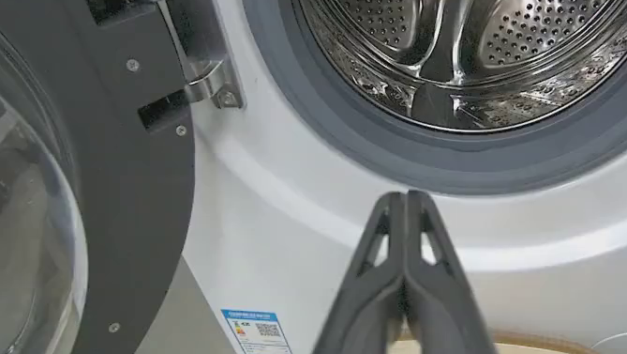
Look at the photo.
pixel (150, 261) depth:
15 in
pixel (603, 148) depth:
13 in
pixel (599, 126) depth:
13 in
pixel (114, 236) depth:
14 in
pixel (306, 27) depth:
15 in
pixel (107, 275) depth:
14 in
